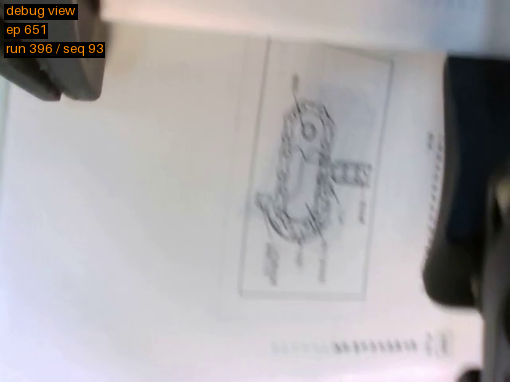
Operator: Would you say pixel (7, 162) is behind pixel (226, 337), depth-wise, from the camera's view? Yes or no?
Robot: No.
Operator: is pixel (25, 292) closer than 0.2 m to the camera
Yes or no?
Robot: Yes.
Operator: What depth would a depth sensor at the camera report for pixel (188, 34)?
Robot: About 0.131 m.
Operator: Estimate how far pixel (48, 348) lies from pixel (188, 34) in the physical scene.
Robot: Approximately 0.097 m.
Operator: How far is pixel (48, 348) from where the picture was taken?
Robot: Somewhere near 0.138 m.
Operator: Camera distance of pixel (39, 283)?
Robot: Estimated at 0.133 m.
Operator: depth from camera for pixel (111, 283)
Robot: Looks like 0.140 m.
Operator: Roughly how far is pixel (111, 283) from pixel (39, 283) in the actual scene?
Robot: Estimated: 0.019 m.
